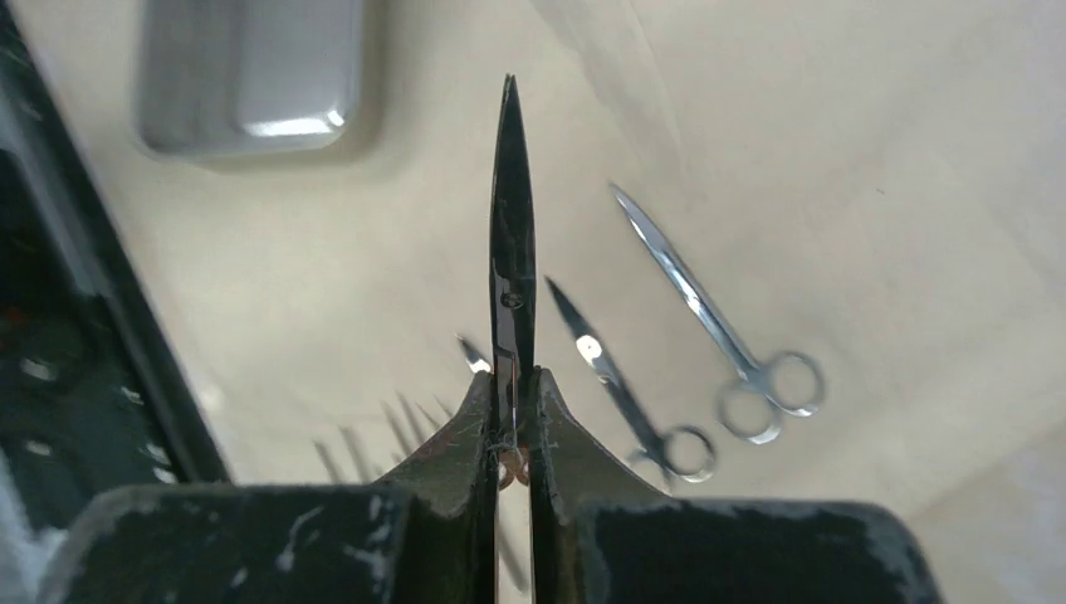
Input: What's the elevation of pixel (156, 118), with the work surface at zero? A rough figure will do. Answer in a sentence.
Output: It's 29 millimetres up.
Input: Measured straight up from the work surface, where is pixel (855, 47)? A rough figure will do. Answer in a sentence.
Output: Its height is 0 millimetres.
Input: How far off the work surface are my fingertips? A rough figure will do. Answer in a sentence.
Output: I'd estimate 159 millimetres.
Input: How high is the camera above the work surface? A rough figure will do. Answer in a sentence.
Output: It's 305 millimetres up.
